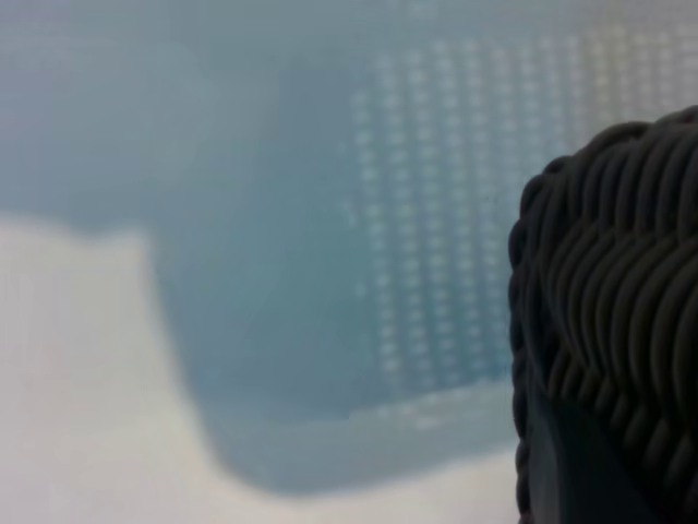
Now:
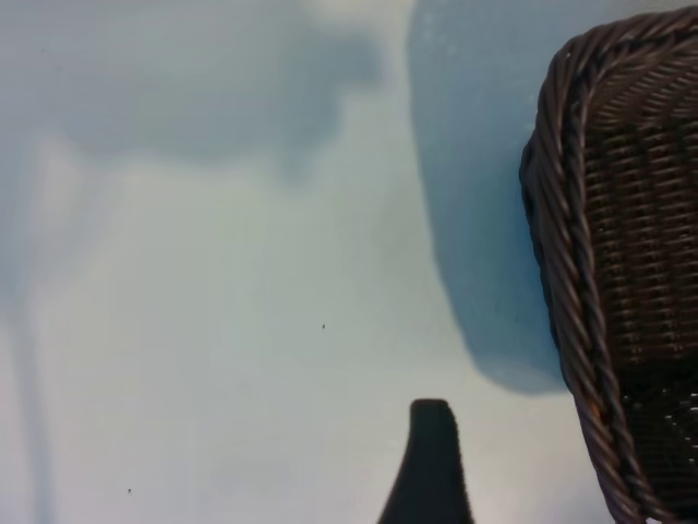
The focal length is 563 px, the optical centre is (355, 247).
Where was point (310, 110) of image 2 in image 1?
out of view
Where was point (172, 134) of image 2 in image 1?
out of view
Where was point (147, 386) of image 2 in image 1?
out of view
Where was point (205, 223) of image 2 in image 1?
out of view
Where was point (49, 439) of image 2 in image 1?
out of view
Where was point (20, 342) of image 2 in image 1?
out of view
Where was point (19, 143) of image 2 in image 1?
out of view
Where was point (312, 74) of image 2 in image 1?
out of view
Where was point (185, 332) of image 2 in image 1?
out of view
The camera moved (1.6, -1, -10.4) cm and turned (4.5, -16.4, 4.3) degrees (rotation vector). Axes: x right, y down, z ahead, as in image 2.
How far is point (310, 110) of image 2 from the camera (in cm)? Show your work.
Same point in image 1: out of view, so can't triangulate
Estimated depth ~ 29.6 cm
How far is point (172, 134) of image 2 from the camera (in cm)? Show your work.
Same point in image 1: out of view, so can't triangulate
Estimated depth ~ 28.8 cm
